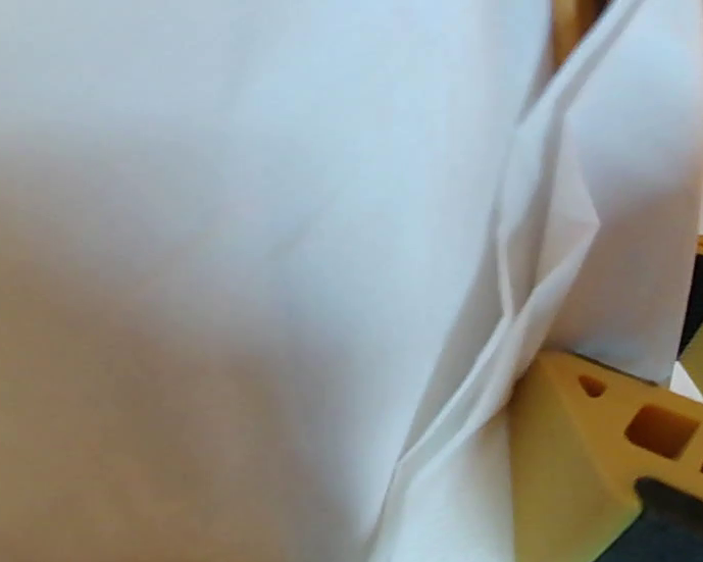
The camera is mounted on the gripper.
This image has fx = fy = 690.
How long would a straight line from the point at (521, 446) to the napkin at pixel (133, 183) be? Answer: 75 mm
Could you check if the napkin at pixel (133, 183) is closer to the camera than 100 mm? Answer: yes
If you measured straight from the point at (47, 207) to the point at (34, 429) with a ruler, what would you get? Answer: 19 mm
